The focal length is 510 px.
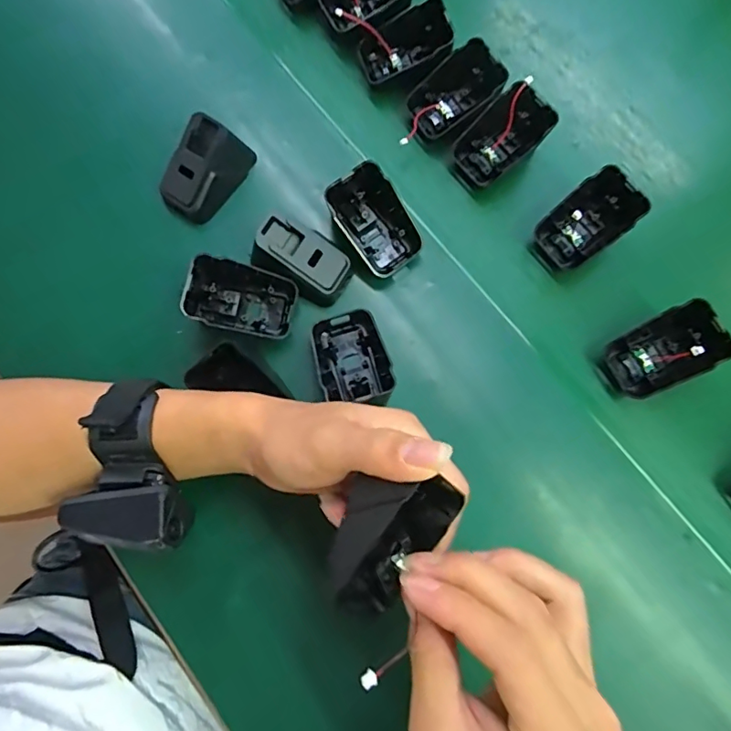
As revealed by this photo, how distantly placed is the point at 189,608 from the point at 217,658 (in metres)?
0.038

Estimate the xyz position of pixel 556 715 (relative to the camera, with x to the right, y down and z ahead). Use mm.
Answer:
(67, 122, 178)

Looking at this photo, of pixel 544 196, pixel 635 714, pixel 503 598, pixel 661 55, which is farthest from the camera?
pixel 661 55

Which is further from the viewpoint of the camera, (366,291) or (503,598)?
(366,291)

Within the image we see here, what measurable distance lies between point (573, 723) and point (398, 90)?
0.400 m

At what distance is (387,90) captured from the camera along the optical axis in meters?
0.389

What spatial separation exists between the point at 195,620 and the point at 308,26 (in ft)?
1.461

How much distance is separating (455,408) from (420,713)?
0.180 metres

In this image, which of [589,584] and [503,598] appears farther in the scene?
[589,584]

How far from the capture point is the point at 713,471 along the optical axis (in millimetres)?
345

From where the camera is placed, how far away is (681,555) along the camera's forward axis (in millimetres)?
318

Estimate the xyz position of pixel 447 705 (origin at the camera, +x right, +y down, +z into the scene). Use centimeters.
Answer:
(3.2, 13.3, 19.9)

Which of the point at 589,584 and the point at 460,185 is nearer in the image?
the point at 589,584

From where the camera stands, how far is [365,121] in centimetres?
39.4

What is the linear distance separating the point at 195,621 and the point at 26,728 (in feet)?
0.385

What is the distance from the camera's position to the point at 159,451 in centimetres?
27.8

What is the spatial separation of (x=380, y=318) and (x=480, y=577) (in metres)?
0.190

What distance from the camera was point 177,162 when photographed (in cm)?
35.3

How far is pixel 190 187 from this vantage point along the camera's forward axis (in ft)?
1.157

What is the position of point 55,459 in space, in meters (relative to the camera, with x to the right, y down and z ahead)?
(-0.172, 0.052, 0.282)

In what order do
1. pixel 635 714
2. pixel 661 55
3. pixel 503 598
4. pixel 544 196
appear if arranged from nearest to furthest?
pixel 503 598, pixel 635 714, pixel 544 196, pixel 661 55

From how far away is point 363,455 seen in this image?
21.5cm

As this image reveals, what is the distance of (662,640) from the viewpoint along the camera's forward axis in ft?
1.009
